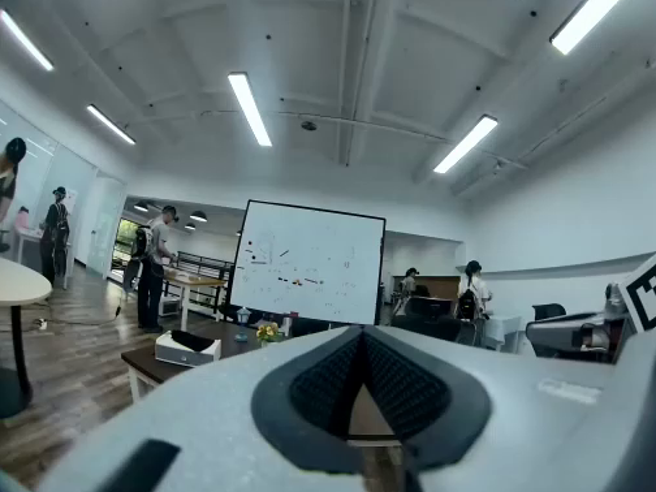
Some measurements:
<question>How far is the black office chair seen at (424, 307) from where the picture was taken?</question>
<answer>Around 1213 millimeters</answer>
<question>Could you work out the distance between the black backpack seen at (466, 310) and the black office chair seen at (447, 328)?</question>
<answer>Around 1087 millimeters</answer>
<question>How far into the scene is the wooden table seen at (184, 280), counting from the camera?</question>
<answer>Around 2149 millimeters</answer>
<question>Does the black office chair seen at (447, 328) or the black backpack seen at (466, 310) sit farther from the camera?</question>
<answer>The black backpack</answer>
